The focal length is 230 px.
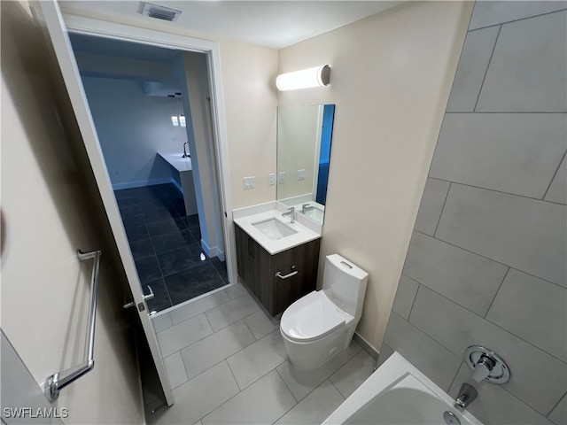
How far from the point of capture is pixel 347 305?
5.68ft

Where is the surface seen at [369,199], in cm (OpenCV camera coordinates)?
(58, -9, 155)

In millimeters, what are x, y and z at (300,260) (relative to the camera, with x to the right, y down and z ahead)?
(150, 419, 2014)

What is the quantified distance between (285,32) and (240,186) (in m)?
1.24

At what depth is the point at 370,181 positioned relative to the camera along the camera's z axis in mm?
1521

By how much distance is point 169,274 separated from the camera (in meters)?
2.69

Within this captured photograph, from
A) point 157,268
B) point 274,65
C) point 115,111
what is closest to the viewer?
point 274,65

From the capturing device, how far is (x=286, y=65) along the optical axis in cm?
195

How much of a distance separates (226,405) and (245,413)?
0.45ft

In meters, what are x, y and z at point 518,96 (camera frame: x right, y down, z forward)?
(0.84, -0.42, 0.83)

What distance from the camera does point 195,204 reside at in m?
4.17

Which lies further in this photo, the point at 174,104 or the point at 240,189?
the point at 174,104

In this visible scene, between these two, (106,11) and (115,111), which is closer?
(106,11)

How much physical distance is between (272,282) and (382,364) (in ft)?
3.02

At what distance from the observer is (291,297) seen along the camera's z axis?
2.11 m

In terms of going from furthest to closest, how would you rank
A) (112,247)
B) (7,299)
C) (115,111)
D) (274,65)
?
(115,111), (274,65), (112,247), (7,299)

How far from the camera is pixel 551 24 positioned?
74 cm

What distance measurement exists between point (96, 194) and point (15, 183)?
96cm

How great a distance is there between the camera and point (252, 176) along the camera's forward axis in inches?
88.7

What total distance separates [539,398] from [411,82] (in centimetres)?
149

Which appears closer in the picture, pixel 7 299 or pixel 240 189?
pixel 7 299

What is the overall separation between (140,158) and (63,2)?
5000 millimetres

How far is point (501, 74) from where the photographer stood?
855mm
